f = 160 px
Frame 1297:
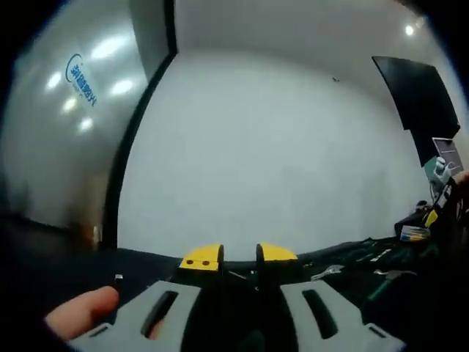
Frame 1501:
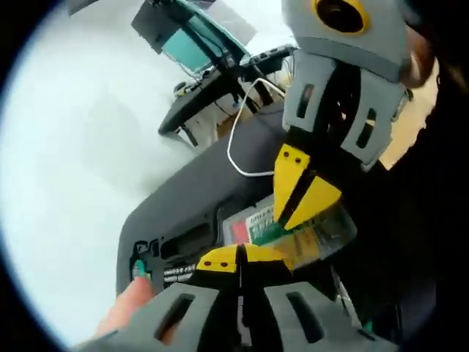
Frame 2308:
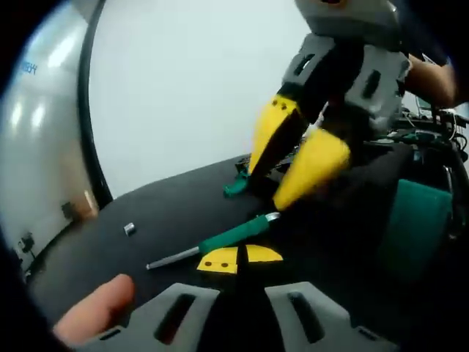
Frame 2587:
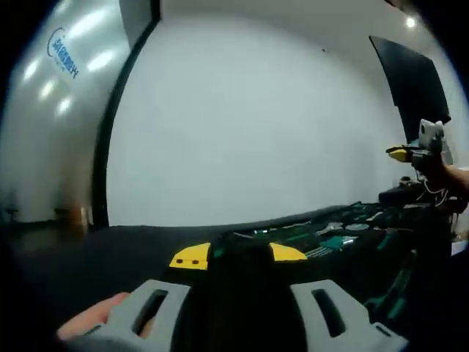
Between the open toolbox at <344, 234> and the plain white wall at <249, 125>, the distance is 24 inches.
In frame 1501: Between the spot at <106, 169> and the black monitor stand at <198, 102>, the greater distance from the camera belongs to the black monitor stand at <198, 102>.
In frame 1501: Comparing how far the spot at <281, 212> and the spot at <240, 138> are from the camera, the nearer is the spot at <281, 212>.
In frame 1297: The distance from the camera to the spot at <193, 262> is 3 inches.
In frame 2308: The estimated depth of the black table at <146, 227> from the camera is 8 inches.
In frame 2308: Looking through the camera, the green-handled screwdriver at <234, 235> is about 4 inches away.
